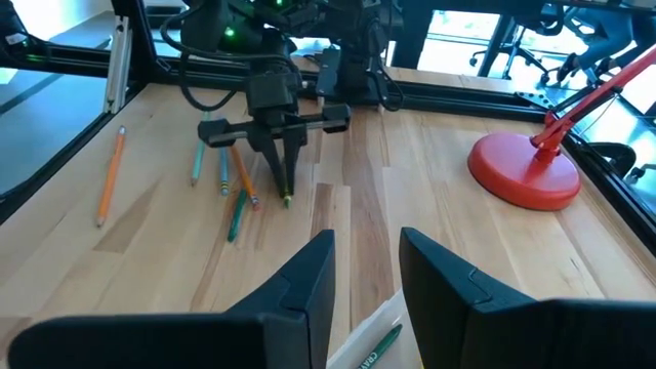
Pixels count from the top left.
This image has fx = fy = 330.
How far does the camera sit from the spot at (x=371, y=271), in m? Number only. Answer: 0.338
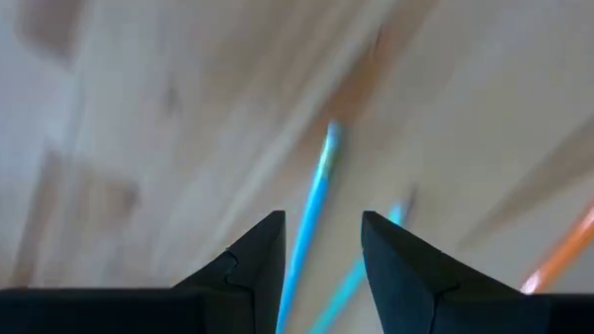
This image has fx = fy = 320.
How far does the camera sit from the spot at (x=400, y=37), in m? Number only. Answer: 0.114
